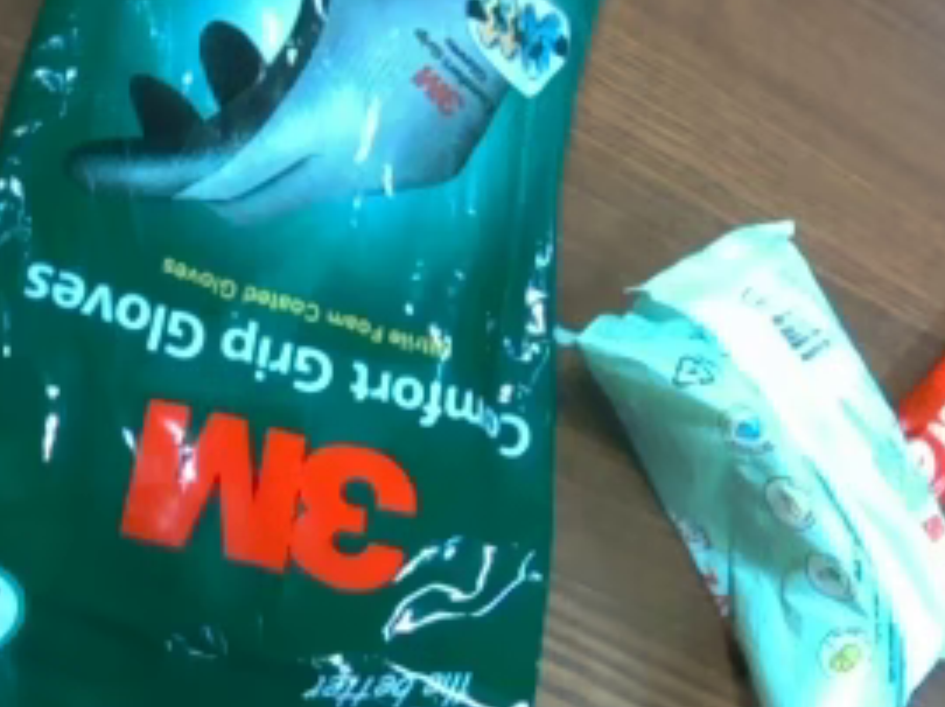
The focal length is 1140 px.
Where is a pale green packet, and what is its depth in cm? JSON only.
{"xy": [726, 365], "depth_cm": 25.5}
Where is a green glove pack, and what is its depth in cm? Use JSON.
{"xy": [183, 673], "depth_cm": 21.4}
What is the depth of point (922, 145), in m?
0.36
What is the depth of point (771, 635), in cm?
25.6
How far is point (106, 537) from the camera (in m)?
0.21
